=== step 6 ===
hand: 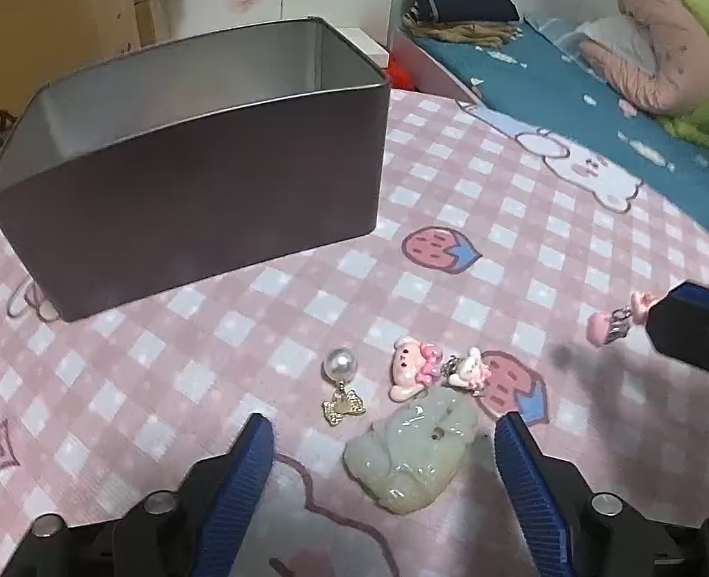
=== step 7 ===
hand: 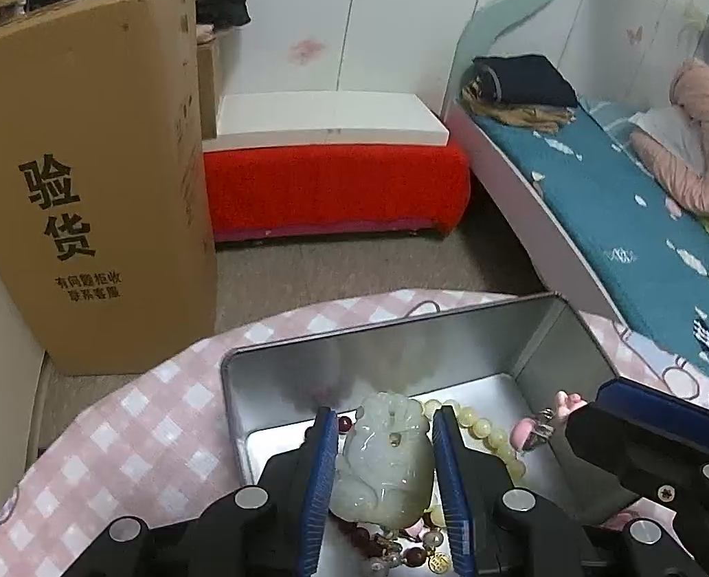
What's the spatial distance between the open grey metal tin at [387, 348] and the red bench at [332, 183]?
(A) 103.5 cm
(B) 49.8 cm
(A)
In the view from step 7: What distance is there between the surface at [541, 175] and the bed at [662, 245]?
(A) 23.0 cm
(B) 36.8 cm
(B)
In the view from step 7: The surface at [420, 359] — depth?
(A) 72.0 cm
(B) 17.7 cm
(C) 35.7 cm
(B)
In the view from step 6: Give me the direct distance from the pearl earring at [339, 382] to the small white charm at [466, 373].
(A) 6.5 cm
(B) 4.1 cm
(B)
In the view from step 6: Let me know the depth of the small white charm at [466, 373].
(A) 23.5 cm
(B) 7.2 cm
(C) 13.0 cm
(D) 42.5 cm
(C)
